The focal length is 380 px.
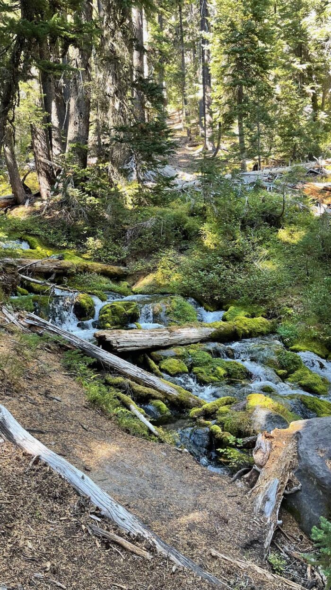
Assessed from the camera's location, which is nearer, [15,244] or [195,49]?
[15,244]

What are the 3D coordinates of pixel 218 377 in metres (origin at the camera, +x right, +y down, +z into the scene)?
(1.22, 1.90, 8.81)

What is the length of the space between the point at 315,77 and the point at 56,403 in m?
27.4

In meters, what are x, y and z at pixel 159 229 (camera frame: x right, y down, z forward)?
(-0.23, -2.53, 14.72)

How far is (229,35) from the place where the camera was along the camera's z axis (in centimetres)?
1841

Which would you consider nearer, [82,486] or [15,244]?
[82,486]

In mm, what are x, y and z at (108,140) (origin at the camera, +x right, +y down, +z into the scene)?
(-2445, -6670, 16516)

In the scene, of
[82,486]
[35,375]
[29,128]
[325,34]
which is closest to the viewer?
[82,486]

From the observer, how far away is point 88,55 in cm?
1497

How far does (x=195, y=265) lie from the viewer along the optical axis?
13.2 meters

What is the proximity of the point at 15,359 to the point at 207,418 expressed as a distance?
11.8 feet

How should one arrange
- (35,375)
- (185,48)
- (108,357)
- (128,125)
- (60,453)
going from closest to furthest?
(60,453), (35,375), (108,357), (128,125), (185,48)

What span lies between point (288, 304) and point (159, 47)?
1594 centimetres

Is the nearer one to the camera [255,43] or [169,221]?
[169,221]

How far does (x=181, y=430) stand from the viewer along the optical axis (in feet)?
22.2

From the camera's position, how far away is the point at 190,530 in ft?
12.6

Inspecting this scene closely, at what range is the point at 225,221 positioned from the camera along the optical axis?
1516cm

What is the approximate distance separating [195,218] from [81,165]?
514cm

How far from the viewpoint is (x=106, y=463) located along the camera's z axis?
15.1ft

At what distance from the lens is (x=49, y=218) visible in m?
15.0

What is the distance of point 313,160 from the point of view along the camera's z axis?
22375 millimetres

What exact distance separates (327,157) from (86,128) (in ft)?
44.8

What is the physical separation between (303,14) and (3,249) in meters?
25.1
